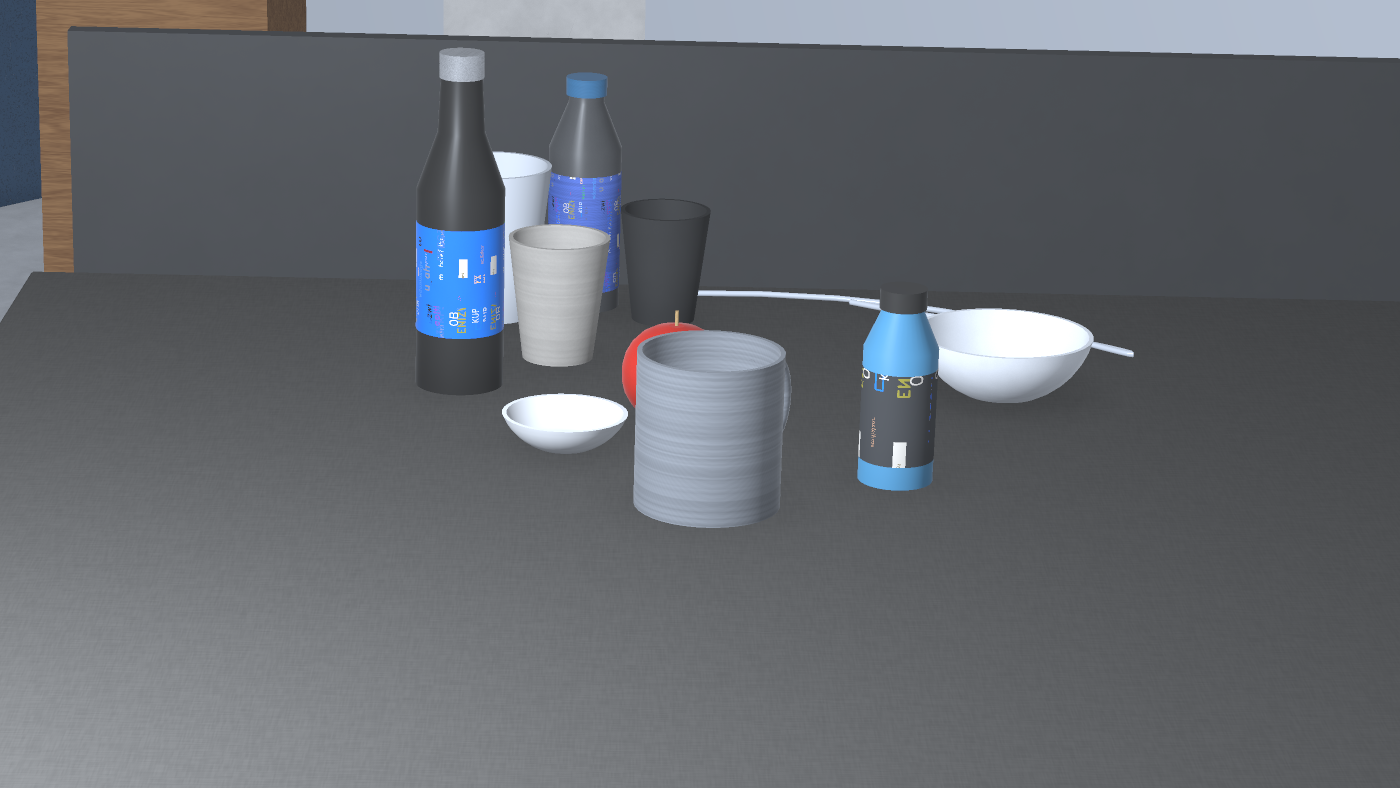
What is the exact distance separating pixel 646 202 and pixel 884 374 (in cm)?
43.0

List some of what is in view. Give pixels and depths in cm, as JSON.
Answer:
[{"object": "mug", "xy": [709, 428], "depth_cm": 201.5}, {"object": "cup", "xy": [664, 257], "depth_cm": 242.5}]

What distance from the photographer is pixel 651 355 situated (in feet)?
6.79

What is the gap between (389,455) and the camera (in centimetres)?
214.8

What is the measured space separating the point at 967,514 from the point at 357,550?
0.38 meters

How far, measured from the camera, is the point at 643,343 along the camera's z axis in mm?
2059

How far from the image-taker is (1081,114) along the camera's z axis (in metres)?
2.80

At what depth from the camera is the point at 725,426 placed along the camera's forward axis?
201.5 cm

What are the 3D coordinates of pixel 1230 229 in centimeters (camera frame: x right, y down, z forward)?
(44.9, -13.9, 283.1)

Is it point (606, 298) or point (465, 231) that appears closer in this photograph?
point (465, 231)

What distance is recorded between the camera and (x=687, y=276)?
2438 mm

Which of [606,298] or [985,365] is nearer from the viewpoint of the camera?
[985,365]

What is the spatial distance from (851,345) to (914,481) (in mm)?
319

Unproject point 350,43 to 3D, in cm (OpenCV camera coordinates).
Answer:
(-28.9, -29.0, 276.5)

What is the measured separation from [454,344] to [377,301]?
0.24 metres

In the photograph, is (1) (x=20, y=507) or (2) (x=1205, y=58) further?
(2) (x=1205, y=58)

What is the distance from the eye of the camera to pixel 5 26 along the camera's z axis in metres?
5.86

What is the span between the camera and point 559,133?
8.041ft
